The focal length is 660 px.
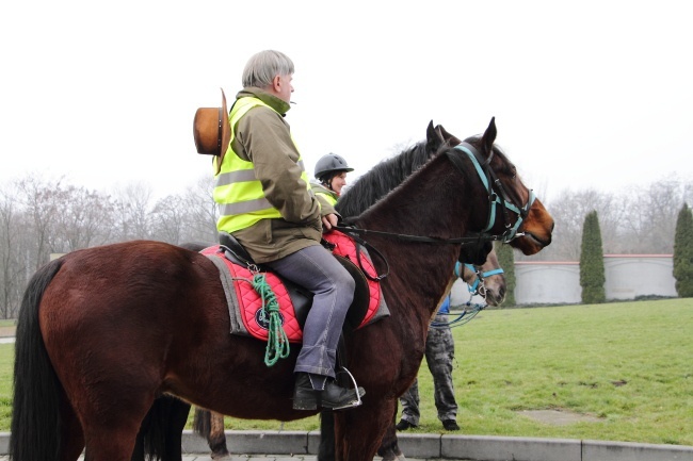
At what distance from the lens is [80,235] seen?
47.1m

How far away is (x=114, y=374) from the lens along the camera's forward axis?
3291 millimetres

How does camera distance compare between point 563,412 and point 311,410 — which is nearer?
point 311,410

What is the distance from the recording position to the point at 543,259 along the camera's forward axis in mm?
59344

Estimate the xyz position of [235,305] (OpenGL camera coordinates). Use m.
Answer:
(-0.62, -0.41, -3.64)

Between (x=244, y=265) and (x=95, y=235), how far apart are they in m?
47.6

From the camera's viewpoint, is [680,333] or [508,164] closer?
[508,164]

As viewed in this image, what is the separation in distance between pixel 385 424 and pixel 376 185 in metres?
1.67

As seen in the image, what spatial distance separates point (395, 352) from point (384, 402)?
317mm

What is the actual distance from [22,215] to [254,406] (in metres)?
50.2

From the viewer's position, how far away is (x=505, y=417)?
25.9 ft

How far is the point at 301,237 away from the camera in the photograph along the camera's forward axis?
3885 mm

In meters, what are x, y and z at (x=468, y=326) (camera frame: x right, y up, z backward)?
(3.85, -3.03, -20.75)

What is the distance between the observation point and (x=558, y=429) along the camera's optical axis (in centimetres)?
714

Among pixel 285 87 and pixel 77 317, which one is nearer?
pixel 77 317

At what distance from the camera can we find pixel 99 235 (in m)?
48.9

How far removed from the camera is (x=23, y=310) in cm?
347

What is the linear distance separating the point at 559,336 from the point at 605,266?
2175 cm

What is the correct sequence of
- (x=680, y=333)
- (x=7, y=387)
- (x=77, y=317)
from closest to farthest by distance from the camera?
(x=77, y=317) → (x=7, y=387) → (x=680, y=333)

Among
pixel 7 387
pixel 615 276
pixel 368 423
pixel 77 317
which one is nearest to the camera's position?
pixel 77 317

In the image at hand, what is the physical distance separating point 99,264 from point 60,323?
14.0 inches

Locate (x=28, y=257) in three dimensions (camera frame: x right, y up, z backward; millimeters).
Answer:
(-23789, -1992, -49188)

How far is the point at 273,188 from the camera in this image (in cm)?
369
